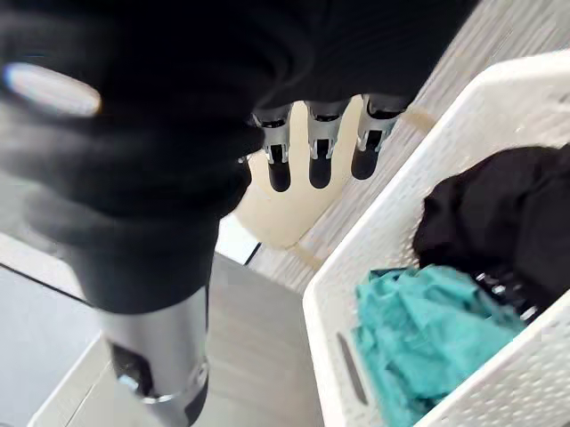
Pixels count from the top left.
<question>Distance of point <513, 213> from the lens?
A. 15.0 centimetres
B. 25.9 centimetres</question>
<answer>B</answer>
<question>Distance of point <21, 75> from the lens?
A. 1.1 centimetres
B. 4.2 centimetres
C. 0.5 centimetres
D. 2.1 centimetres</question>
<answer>B</answer>
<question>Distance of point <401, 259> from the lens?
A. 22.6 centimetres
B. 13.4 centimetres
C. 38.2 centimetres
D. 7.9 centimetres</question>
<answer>C</answer>
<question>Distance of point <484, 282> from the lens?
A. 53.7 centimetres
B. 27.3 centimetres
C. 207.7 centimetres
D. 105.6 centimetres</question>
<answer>B</answer>
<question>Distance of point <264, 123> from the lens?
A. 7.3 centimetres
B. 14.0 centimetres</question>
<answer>B</answer>
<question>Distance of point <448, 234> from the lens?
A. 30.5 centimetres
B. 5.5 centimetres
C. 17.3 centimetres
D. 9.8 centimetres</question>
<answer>A</answer>
